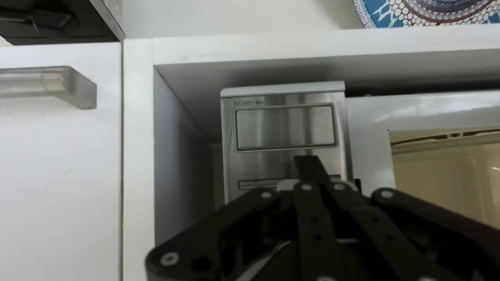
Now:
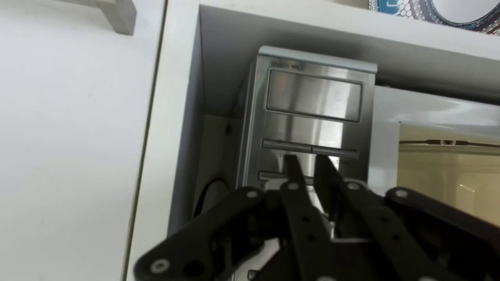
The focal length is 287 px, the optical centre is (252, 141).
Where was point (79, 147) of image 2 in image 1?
[62, 224]
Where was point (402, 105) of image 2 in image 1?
[388, 112]
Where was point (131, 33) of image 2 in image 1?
[94, 106]
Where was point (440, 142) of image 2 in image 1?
[447, 136]
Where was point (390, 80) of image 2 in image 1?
[372, 86]
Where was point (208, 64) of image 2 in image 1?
[190, 106]
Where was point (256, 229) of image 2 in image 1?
on the gripper
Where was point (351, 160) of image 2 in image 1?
hidden
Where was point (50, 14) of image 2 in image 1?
[20, 106]
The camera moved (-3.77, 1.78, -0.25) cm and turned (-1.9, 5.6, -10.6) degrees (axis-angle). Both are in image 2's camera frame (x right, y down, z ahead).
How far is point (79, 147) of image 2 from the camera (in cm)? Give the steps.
In image 1: (62, 224)
Lens distortion: small
With the camera's turn undone = (62, 224) rotated by (1.9, -5.6, 10.6) degrees = (8, 178)
Disparity in x = 8 - 79 = -71 px
Pixels from centre = 8 - 252 = -244 px
Depth = (focal length * move right - pixels from centre * move ahead) / disparity = (287 * (-3.77) - (-244) * (-0.25)) / (-71) = (-1081.99 - 61) / (-71) = -1142.99 / (-71) = 16.1 cm
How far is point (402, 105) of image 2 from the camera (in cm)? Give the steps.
In image 1: (388, 112)
Lens distortion: small
With the camera's turn undone = (388, 112) rotated by (1.9, -5.6, 10.6) degrees = (359, 126)
Disparity in x = 359 - 402 = -43 px
Pixels from centre = 359 - 252 = 107 px
Depth = (focal length * move right - pixels from centre * move ahead) / disparity = (287 * (-3.77) - 107 * (-0.25)) / (-43) = (-1081.99 - (-26.75)) / (-43) = -1055.24 / (-43) = 24.5 cm
